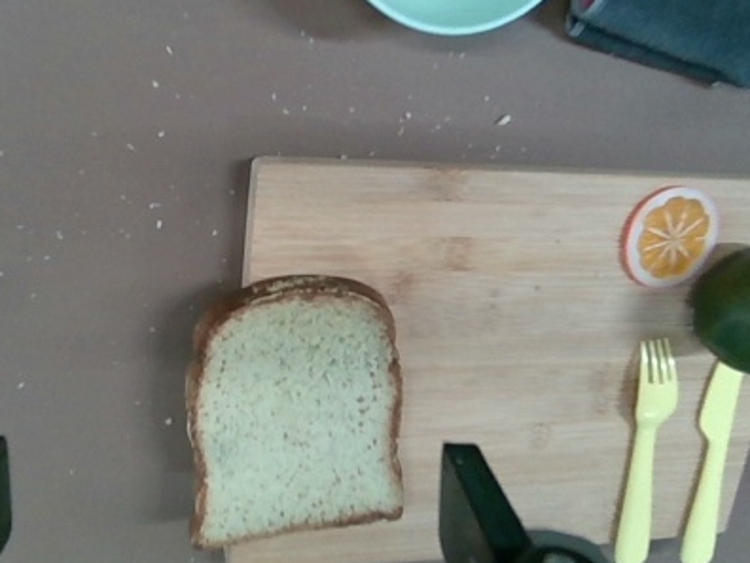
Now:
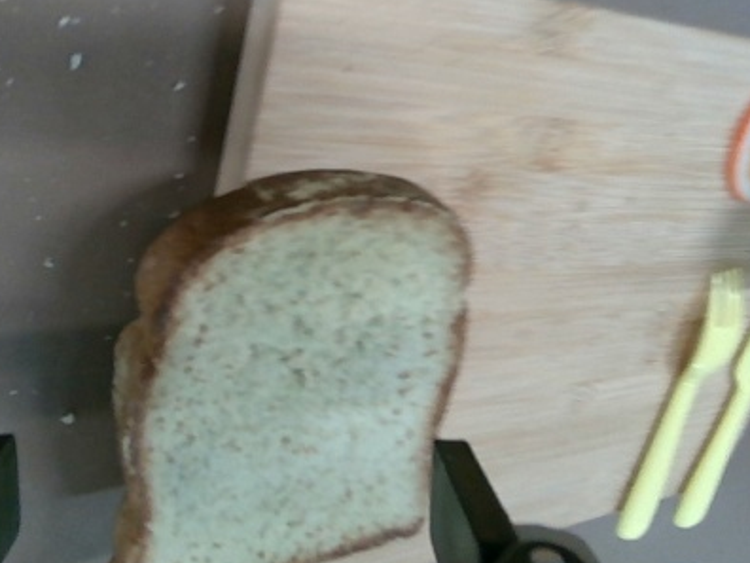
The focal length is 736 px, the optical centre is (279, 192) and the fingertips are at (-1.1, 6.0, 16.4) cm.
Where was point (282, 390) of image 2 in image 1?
[278, 403]
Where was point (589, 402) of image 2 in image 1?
[550, 440]
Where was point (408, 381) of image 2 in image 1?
[364, 404]
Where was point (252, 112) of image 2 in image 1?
[250, 245]
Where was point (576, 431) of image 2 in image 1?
[545, 463]
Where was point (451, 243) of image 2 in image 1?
[375, 316]
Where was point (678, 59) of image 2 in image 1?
[548, 193]
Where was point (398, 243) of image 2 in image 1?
[338, 316]
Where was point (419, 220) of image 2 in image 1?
[349, 303]
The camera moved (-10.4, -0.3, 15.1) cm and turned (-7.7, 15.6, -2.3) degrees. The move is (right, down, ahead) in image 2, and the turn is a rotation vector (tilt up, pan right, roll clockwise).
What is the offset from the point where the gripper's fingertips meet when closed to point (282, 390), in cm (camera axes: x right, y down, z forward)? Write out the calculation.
Match in image 1: (278, 403)
Lens distortion: small
Without the rotation = (278, 403) rotated by (7.7, -15.6, 2.3) degrees = (69, 301)
Parallax in x = 69 - 282 = -213 px
Pixels from centre = 69 - 279 = -210 px
Depth = (focal length · move right - pixels from centre · move ahead) / parallax = (736 · (-10.4) - (-210) · 15.1) / (-213) = (-7654.4 - (-3171)) / (-213) = -4483.4 / (-213) = 21.0 cm
Right of the camera = (x - centre x) · depth / focal length = (282 - 279) · 21.0 / 736 = 0.1 cm
Down from the camera = (y - centre y) · depth / focal length = (390 - 192) · 21.0 / 736 = 5.6 cm
Offset = (right, down, depth) - fingertips = (0.1, 5.6, 21.0) - (-1.1, 6.0, 16.4) = (1.2, -0.4, 4.6) cm
Between the fingers? no
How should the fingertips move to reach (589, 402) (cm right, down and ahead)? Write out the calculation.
Match in image 1: (550, 440)
Lens distortion: small
Without the rotation = (550, 440) rotated by (7.7, -15.6, 2.3) degrees = (326, 329)
Parallax in x = 326 - 589 = -263 px
Pixels from centre = 326 - 279 = 47 px
Depth = (focal length · move right - pixels from centre · move ahead) / parallax = (736 · (-10.4) - 47 · 15.1) / (-263) = (-7654.4 - 709.7) / (-263) = -8364.1 / (-263) = 31.8 cm
Right of the camera ≈ 13.5 cm
Down from the camera ≈ 9.2 cm
Offset = (right, down, depth) - fingertips = (13.5, 9.2, 31.8) - (-1.1, 6.0, 16.4) = (14.6, 3.2, 15.4) cm
Between the fingers? no
